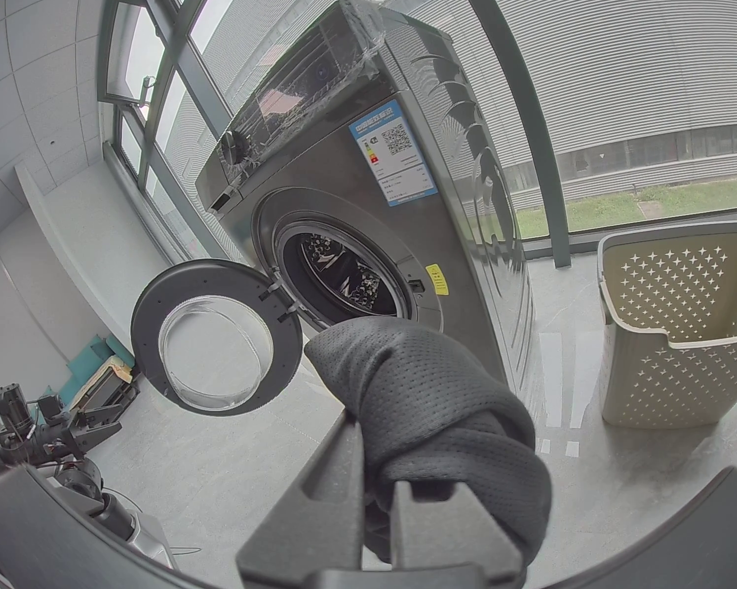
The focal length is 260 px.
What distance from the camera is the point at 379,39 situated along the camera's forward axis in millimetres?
178

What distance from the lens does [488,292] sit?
1.136 ft

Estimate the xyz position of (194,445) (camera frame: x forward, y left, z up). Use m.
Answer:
(1.047, 0.870, -0.783)

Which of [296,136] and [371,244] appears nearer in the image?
[296,136]

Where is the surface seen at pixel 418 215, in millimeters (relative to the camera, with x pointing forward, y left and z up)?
(292, -60, 94)

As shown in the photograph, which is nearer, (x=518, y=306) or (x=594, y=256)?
(x=518, y=306)

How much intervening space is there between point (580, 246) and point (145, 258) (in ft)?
14.965

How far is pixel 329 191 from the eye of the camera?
0.337 m

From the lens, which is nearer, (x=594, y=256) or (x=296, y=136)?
(x=296, y=136)

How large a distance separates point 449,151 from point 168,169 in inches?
119.62

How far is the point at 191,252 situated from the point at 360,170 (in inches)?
155.63

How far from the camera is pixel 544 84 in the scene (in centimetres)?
56.2

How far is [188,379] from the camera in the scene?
58.4 centimetres

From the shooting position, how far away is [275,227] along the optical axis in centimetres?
49.0

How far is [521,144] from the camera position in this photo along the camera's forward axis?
0.710 metres

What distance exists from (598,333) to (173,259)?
4580 mm

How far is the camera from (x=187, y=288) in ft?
1.742
